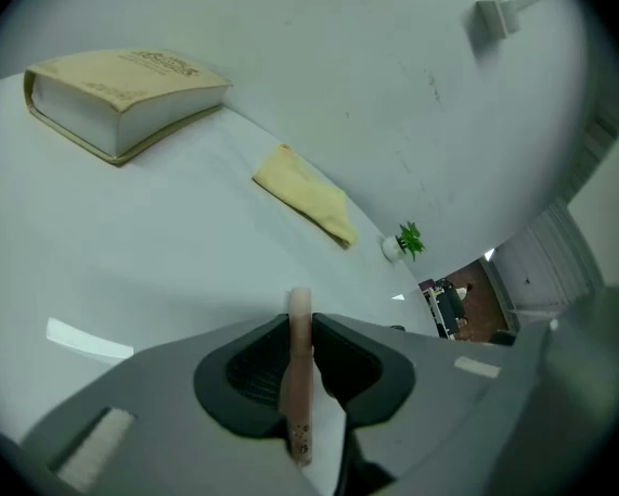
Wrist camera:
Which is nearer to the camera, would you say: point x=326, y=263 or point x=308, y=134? point x=326, y=263
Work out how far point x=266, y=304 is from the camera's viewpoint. 11.7 centimeters
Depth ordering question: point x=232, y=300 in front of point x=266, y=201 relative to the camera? yes
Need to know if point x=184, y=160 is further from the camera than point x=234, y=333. yes
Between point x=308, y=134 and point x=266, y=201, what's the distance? 21.0 centimeters
